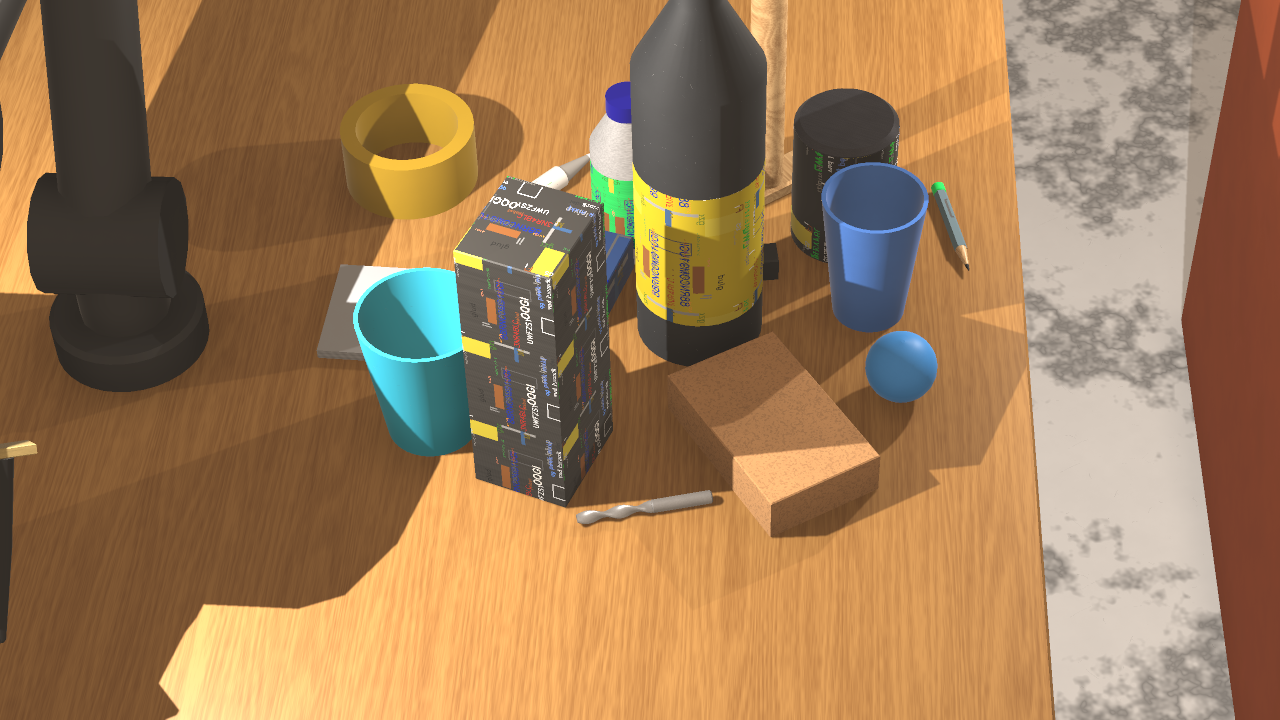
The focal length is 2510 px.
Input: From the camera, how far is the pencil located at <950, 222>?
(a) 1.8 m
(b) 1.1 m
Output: a
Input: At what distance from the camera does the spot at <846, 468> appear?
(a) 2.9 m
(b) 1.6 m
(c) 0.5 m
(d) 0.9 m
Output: b
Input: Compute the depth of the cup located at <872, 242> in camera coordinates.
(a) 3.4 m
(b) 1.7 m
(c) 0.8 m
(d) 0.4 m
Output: b
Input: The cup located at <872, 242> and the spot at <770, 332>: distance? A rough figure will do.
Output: 0.1 m
